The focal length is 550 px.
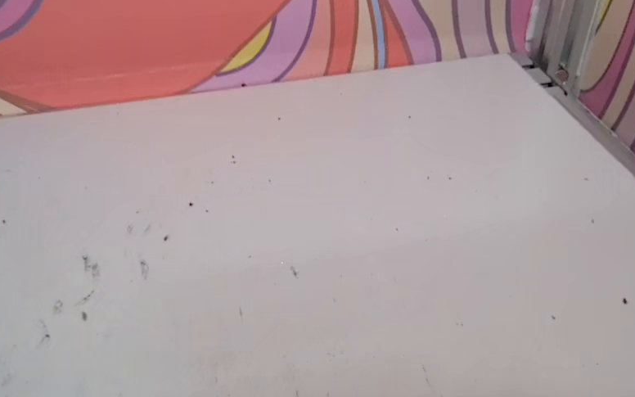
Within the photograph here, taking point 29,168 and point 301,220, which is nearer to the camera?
point 301,220

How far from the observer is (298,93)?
1.310 feet

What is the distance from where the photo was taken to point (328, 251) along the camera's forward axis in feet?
0.920

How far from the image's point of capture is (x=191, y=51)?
0.425 metres

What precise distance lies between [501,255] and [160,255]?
172 millimetres

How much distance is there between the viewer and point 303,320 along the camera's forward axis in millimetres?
248

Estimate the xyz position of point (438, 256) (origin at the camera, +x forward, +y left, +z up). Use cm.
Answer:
(27.5, -6.1, -2.8)

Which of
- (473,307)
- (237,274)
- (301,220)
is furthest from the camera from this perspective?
(301,220)

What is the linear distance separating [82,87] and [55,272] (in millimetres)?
191

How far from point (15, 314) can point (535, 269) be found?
0.246m

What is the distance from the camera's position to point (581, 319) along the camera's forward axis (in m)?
0.242

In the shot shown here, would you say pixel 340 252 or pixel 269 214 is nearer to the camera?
pixel 340 252

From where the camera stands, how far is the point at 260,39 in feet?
1.409

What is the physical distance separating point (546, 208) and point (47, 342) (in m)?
0.255

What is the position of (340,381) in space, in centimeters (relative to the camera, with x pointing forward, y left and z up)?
(22.4, -1.0, -7.0)

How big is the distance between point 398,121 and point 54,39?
9.91 inches

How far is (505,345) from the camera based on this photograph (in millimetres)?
234

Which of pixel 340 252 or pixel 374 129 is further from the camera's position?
pixel 374 129

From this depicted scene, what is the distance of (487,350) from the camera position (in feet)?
0.762

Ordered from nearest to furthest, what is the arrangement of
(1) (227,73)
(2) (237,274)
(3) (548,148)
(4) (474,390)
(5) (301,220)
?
1. (4) (474,390)
2. (2) (237,274)
3. (5) (301,220)
4. (3) (548,148)
5. (1) (227,73)

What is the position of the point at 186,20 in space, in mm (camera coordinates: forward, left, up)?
(412, 96, 122)

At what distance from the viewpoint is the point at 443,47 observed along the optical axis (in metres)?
0.461

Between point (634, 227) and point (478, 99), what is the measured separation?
0.451 ft
